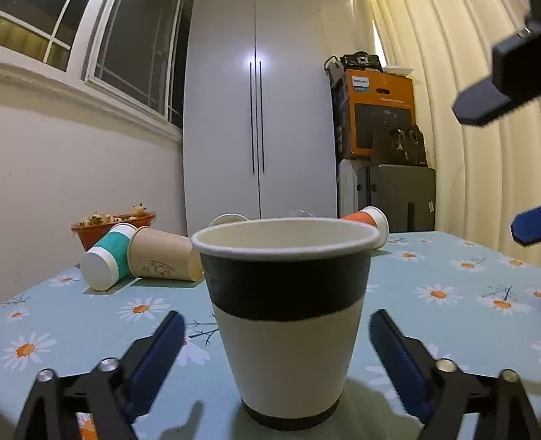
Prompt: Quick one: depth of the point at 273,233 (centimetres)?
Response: 12.8

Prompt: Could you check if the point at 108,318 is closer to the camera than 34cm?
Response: Yes.

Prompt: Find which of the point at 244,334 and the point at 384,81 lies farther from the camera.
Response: point at 384,81

